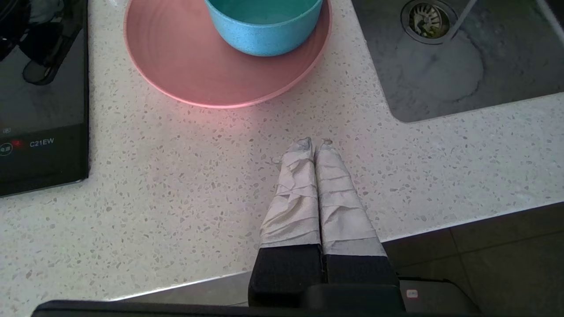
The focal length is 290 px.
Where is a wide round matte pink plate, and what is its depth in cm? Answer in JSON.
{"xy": [208, 75], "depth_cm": 28.7}
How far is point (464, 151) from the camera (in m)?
0.28
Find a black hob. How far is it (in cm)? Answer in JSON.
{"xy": [44, 49], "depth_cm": 30.2}
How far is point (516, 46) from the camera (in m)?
0.32
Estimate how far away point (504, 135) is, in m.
0.28
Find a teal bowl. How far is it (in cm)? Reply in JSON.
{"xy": [265, 27], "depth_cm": 24.9}
